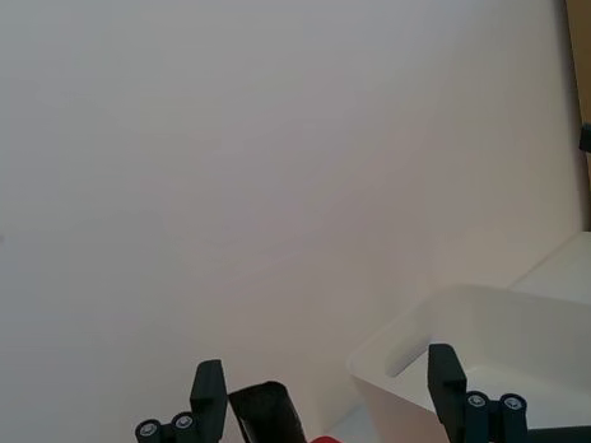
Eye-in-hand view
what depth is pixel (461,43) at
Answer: 65.3 cm
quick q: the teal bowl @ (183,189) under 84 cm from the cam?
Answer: teal bowl not found
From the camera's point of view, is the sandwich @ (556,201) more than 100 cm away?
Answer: not in the image
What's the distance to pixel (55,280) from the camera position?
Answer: 42.3 cm
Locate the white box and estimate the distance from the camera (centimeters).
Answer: (469,331), 60.6 cm
